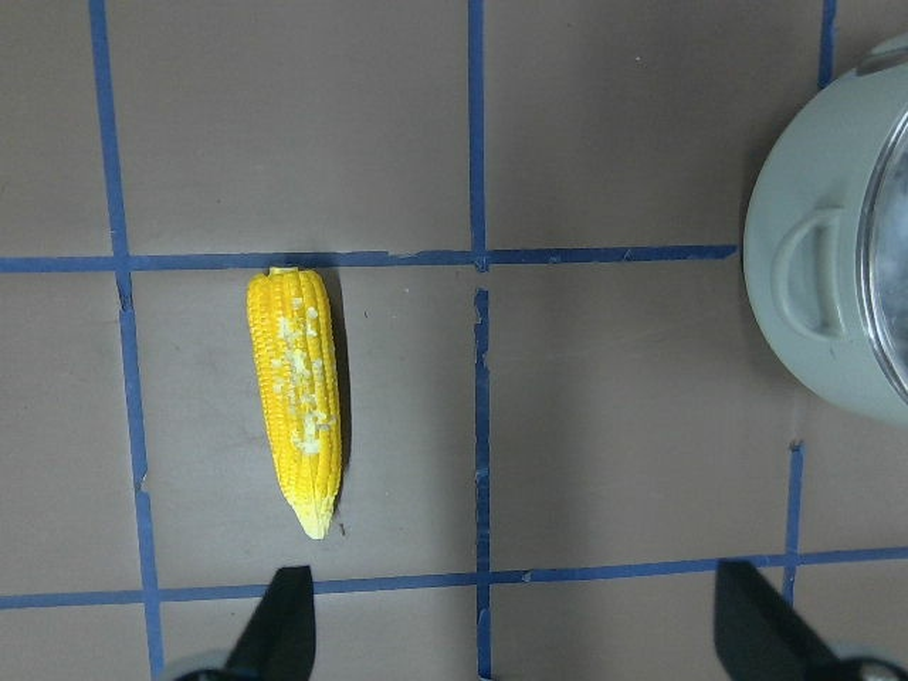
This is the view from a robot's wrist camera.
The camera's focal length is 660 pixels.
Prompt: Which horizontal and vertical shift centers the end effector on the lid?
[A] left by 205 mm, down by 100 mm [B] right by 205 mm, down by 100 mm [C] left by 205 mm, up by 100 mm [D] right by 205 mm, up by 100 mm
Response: D

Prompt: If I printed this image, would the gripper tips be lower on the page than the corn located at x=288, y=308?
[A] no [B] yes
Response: B

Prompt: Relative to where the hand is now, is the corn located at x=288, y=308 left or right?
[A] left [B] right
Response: A

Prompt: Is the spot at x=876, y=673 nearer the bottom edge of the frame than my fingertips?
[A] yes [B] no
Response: A

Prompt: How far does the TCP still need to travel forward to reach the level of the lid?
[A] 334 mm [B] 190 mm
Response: B

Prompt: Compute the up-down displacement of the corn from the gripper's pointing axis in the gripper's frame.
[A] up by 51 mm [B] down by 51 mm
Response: A

